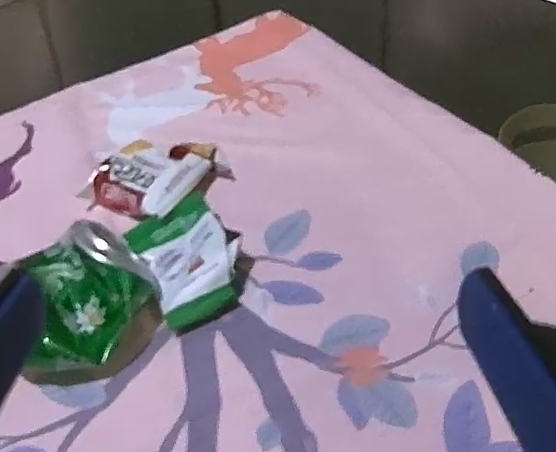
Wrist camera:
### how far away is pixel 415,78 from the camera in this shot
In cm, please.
75.8 cm

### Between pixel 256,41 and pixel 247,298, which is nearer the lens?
pixel 247,298

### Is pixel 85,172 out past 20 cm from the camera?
yes

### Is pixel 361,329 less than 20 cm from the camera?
no

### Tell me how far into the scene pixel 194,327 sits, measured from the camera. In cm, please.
29.5 cm

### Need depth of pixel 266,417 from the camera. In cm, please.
25.7 cm

